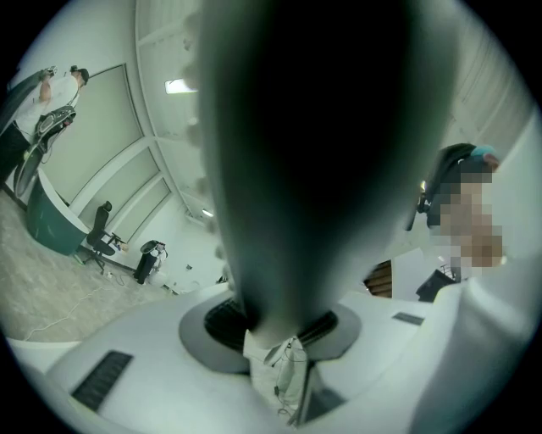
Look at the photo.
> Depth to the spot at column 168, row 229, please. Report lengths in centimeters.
348.4 centimeters
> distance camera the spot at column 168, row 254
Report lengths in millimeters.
3575 millimeters
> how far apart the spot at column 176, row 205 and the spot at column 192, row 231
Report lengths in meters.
1.138 meters
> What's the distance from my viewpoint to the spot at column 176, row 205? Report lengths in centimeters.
356.6 centimeters
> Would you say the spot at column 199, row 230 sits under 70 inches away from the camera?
no
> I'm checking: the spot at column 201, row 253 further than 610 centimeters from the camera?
no
